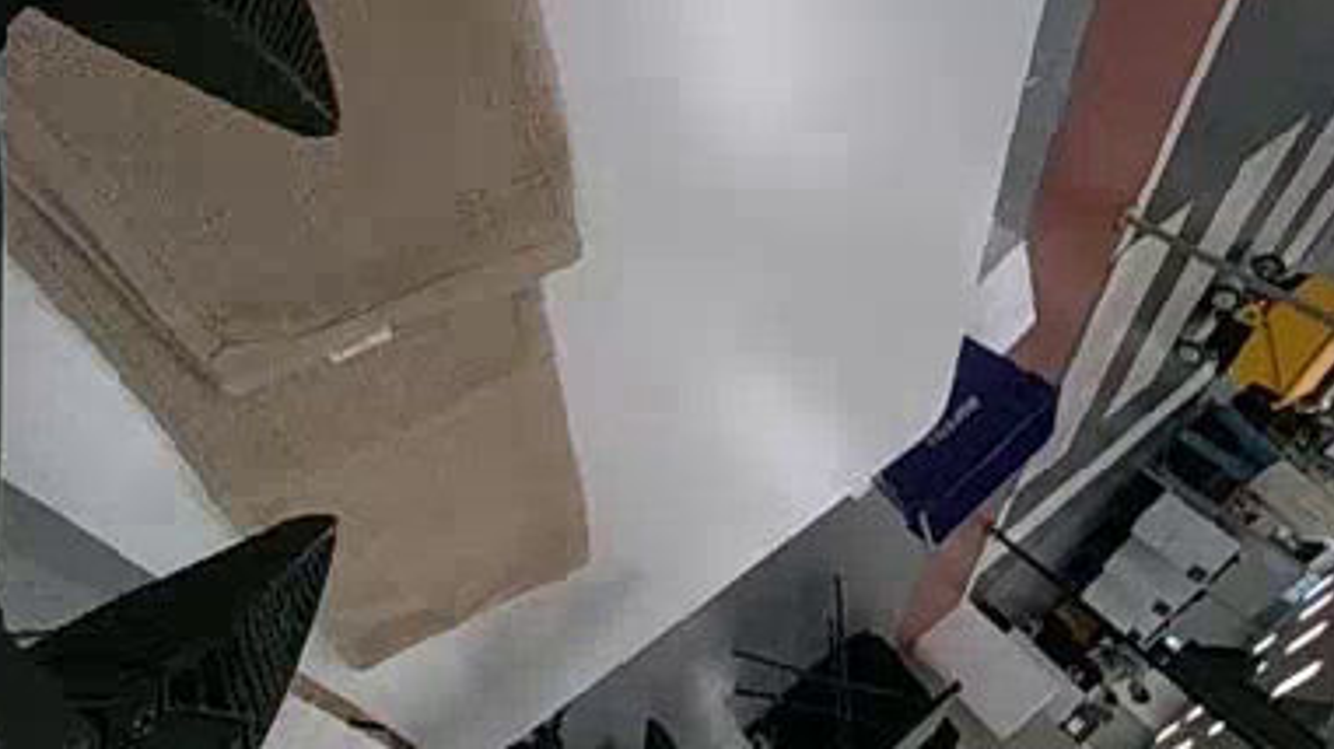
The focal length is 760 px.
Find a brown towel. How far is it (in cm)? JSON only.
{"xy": [285, 243], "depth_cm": 28.7}
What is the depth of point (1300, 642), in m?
6.601
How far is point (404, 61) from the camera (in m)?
0.273
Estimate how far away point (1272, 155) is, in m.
3.792
